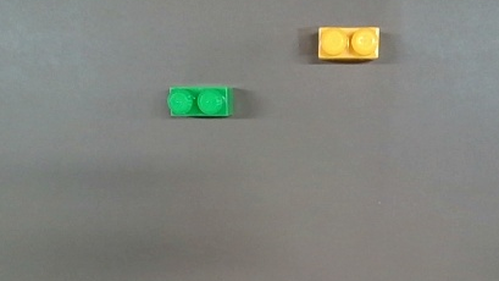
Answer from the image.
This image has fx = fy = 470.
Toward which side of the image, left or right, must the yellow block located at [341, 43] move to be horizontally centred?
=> left
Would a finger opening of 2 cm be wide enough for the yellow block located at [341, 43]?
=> nope
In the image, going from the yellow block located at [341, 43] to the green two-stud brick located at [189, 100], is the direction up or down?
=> down
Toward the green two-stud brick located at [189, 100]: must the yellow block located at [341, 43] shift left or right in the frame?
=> left
